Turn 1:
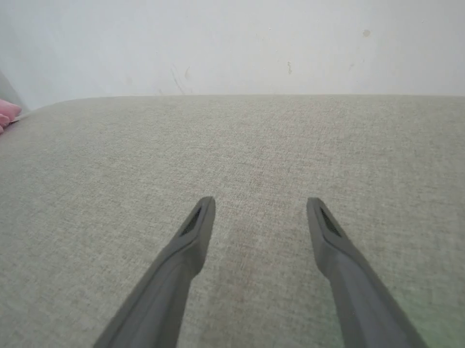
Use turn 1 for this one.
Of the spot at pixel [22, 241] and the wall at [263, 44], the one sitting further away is the wall at [263, 44].
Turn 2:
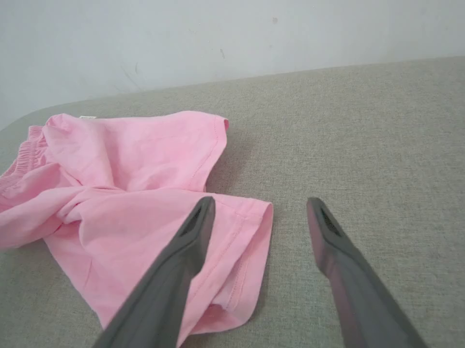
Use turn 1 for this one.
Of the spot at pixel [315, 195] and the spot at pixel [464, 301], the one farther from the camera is the spot at pixel [315, 195].
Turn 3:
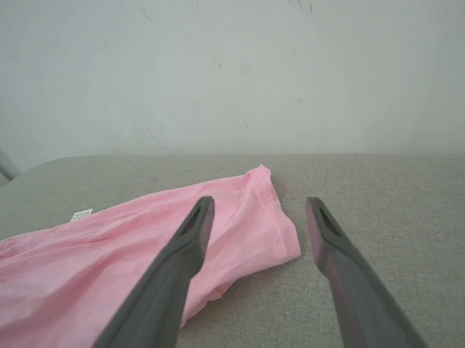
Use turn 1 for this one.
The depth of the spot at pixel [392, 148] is 14.9 centimetres.
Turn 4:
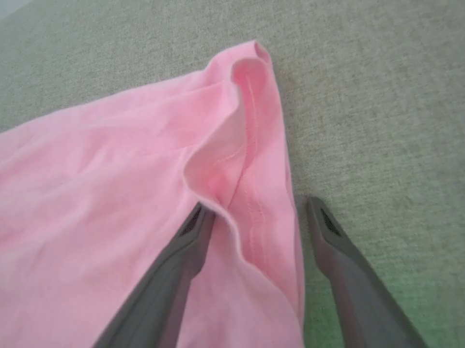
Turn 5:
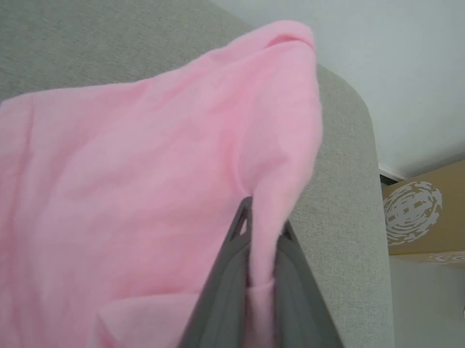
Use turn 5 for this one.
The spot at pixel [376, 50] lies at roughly 42.2 centimetres from the camera.
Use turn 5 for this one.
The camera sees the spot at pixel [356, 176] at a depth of 28.8 centimetres.
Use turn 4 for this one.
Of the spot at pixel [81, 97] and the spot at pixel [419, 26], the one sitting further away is the spot at pixel [81, 97].
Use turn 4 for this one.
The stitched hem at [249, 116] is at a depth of 10.4 centimetres.
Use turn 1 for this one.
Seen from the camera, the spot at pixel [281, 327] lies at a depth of 8.3 centimetres.
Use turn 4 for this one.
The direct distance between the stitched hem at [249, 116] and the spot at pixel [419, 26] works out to 8.9 centimetres.
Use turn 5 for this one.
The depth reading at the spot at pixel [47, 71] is 17.9 centimetres.
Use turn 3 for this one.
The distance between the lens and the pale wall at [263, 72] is 45.0 centimetres.
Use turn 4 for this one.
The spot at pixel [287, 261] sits 8.6 centimetres from the camera.
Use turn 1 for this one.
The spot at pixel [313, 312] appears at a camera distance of 8.4 centimetres.
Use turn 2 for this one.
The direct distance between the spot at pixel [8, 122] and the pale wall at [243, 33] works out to 91.7 centimetres.
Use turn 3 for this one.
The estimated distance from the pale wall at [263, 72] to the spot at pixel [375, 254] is 36.9 centimetres.
